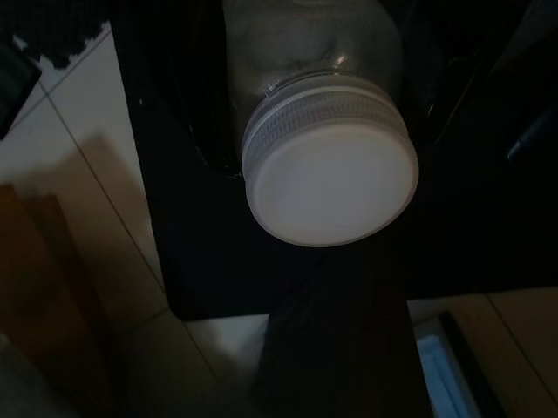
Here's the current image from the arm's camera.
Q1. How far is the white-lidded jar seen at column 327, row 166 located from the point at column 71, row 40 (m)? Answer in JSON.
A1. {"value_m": 0.861}

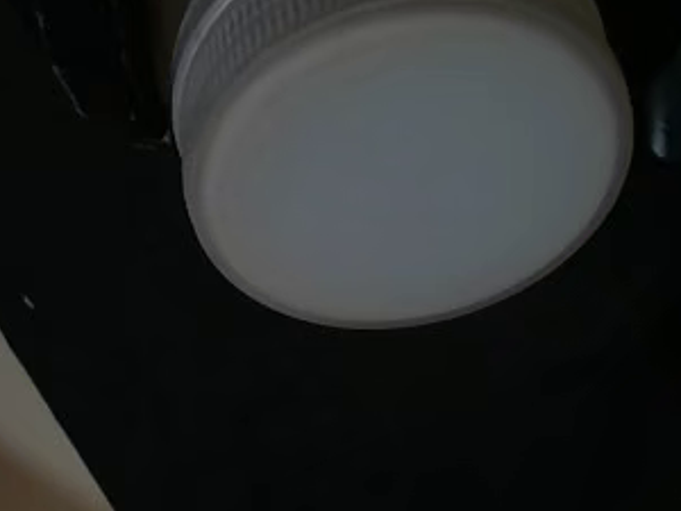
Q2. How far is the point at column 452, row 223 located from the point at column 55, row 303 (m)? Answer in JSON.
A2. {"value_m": 0.634}

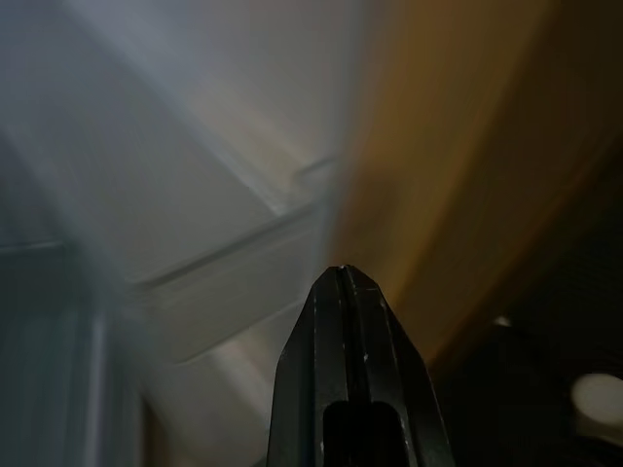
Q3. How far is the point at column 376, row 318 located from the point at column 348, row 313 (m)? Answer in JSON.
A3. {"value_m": 0.006}

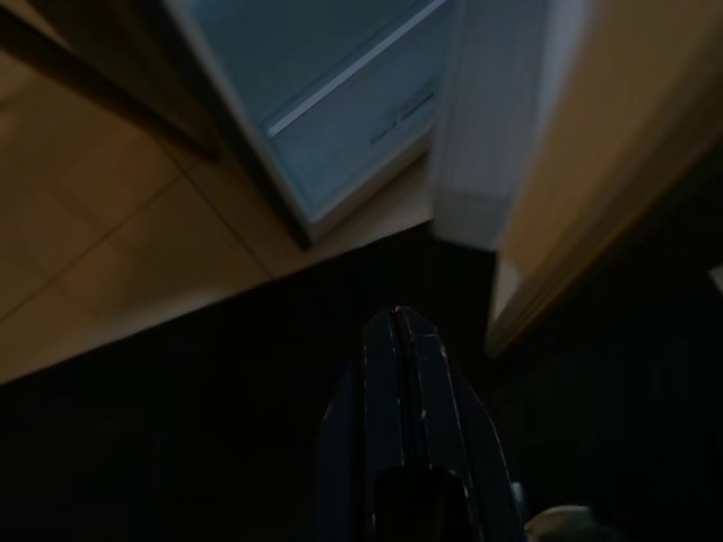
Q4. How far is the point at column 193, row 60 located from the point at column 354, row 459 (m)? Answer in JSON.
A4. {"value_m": 0.390}

